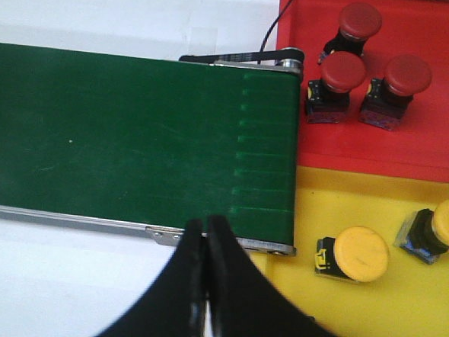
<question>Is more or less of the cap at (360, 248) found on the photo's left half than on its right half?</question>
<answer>less</answer>
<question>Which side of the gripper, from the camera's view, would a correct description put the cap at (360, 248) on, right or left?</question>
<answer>right</answer>
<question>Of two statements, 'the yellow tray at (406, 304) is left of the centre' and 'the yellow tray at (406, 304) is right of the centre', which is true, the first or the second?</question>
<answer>the second</answer>
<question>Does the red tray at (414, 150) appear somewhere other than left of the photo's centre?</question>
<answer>yes</answer>
